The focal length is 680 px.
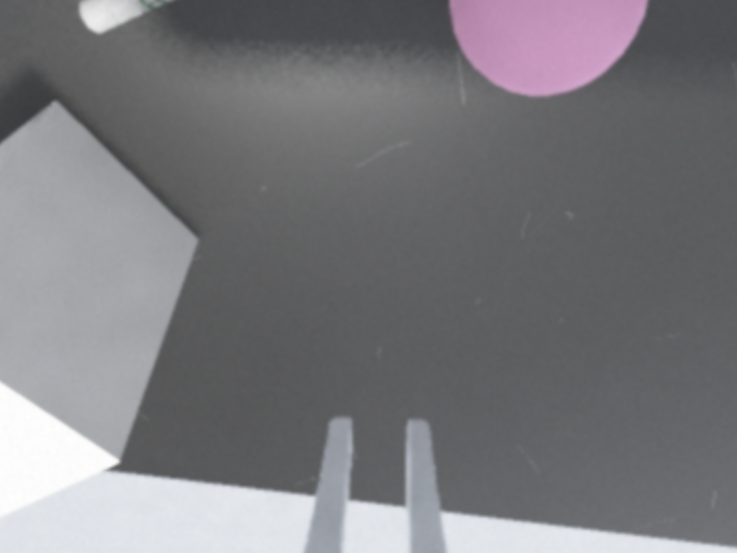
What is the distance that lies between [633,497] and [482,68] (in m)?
0.24

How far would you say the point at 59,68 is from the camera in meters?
0.19

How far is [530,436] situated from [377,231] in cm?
12.6

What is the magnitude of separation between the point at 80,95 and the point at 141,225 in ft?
0.13

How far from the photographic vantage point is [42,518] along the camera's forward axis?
155.3 cm

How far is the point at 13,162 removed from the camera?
17.4 cm

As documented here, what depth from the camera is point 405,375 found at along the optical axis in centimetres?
26.7

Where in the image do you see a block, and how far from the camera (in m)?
(1, 340), 0.148 m

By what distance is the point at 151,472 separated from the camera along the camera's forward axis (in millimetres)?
314

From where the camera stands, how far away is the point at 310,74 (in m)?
0.19

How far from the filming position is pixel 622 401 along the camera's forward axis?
0.27 m

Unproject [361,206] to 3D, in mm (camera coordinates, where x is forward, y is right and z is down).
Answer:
(217, -2, -22)

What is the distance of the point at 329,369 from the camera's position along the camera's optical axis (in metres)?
0.27

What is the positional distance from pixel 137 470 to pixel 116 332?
0.527 feet

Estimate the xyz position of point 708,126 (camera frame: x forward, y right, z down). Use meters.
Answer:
(0.197, 0.098, -0.043)
